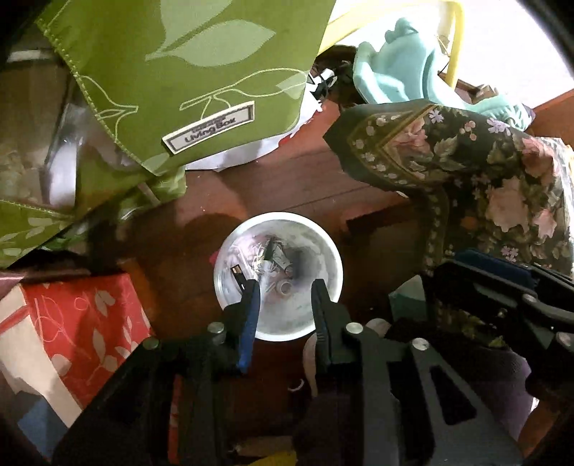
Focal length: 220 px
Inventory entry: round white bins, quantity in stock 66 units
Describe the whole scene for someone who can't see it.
A black gripper hangs over a round white container with a few small items inside, standing on a dark reddish-brown floor. A green leaf-patterned box is at the upper left, with a red patterned item below it. Dark floral fabric and a pale teal item are on the right side.
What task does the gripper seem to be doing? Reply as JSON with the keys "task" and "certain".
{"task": "reaching toward a round white container on the floor, perhaps to pick something up or drop something in", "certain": false}
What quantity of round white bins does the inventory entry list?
The entry lists 66 units in stock.
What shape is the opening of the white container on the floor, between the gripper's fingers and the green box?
The opening of the white container is round.
Measure the straight-line distance from the green leaf-print storage box at (x=172, y=72) to the spot at (x=239, y=275). Report lengths in cm.
They're about 41.6 centimeters apart.
Need the closer of pixel (x=103, y=189) and the spot at (x=239, y=275) to the camera.
Pretty sure it's pixel (x=103, y=189).
